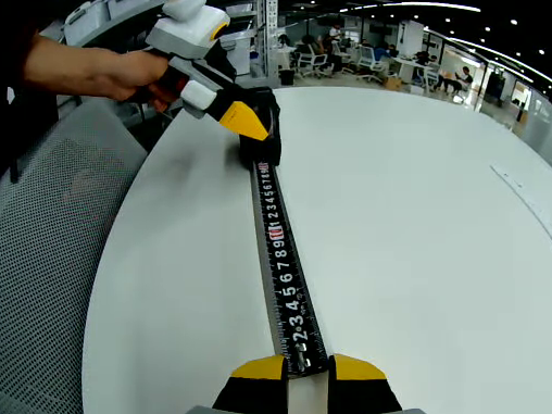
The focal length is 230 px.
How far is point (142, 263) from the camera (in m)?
0.166
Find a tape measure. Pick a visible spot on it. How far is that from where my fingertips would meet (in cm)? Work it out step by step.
Where the fingertips would meet: at (316, 346), depth ≈ 12.5 cm
Tape measure: at (290, 310), depth ≈ 13.3 cm
Ahead = object depth − fingertip depth = 13.3 − 12.5 = 0.8 cm
Right of the fingertips ≈ -1.6 cm
Down from the fingertips ≈ -2.1 cm
Total distance = √(ahead² + right² + down²) = √(0.8² + (-1.6)² + (-2.1)²) = 2.8 cm
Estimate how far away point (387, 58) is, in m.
3.450
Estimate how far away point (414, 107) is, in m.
0.448
